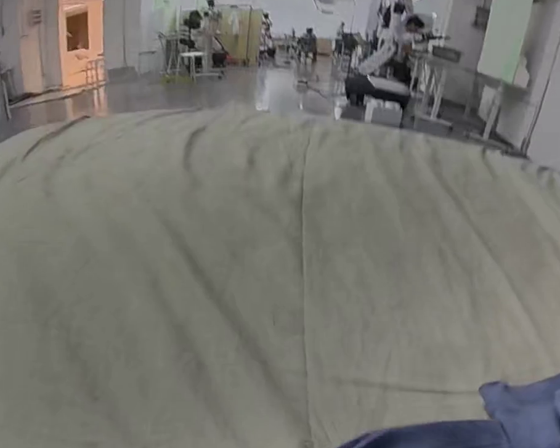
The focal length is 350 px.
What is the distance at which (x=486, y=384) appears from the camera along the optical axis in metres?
0.20

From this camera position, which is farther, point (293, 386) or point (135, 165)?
point (135, 165)

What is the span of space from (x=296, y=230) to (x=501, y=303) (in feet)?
0.70

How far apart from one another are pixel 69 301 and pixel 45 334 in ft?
0.12

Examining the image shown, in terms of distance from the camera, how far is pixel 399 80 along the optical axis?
3.71 metres

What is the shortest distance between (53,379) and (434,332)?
27.9 centimetres

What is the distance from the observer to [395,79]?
3.68 m

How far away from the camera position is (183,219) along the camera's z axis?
369 mm

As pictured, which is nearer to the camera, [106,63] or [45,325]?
[45,325]

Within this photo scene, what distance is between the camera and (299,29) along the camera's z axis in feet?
20.17

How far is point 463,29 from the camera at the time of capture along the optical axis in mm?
4418

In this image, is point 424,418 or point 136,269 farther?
point 136,269

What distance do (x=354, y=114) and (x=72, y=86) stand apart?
5.42 m

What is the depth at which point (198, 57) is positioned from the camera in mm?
5088

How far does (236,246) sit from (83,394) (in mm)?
187

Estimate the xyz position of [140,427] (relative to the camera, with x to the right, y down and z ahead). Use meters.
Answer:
(-0.083, 0.108, 0.165)

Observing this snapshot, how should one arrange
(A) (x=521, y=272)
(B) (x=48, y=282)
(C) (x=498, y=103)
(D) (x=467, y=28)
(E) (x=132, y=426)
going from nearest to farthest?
1. (E) (x=132, y=426)
2. (B) (x=48, y=282)
3. (A) (x=521, y=272)
4. (C) (x=498, y=103)
5. (D) (x=467, y=28)

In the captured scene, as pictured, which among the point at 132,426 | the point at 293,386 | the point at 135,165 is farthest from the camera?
the point at 135,165

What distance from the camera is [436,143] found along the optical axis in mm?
769

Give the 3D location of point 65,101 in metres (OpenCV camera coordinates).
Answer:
(-3.259, -2.074, 4.725)

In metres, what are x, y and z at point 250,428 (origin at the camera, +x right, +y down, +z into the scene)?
(-0.019, 0.111, 0.170)

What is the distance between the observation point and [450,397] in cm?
18.8
